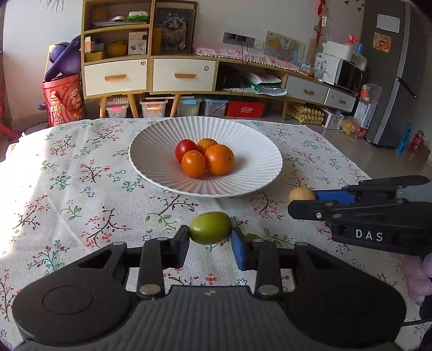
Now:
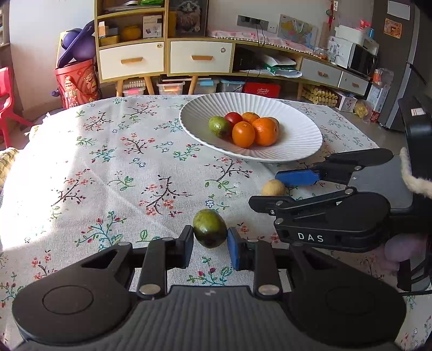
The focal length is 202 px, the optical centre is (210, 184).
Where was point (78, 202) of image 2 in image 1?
[34, 228]
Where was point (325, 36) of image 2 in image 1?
[312, 53]
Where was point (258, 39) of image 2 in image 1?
[242, 57]
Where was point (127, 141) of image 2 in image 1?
[85, 168]
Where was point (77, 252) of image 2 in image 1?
[28, 274]
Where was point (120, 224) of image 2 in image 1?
[64, 253]
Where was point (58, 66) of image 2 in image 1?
[46, 80]
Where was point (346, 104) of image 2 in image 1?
[332, 121]
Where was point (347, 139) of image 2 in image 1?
[322, 161]
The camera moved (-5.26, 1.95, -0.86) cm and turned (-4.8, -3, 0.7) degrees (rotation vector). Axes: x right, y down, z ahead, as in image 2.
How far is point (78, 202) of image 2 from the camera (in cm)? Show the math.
Same point in image 1: (34, 228)
Lens distortion: too large to triangulate
Estimated depth ~ 18.7 cm
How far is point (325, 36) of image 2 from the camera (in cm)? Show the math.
Same point in image 1: (312, 53)
Lens distortion: too large to triangulate
Estimated depth ~ 118.0 cm
